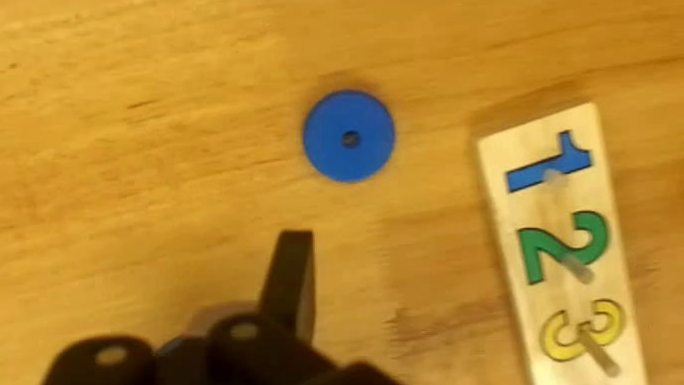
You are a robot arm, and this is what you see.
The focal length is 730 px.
**Question:** What's nearer the camera in this picture, the surface at (189,372) or the surface at (23,127)?
**Answer:** The surface at (189,372)

**Question:** If you measured straight from the peg board @ (566,292) to the surface at (318,120) with a ruler, what would you get? A rough figure will do. Say it as you would aloud.
**Answer:** Fourteen centimetres

**Question:** What's the depth to the peg board @ (566,292)? A rough figure will do. Say it as you would aloud.
**Answer:** Thirty-three centimetres

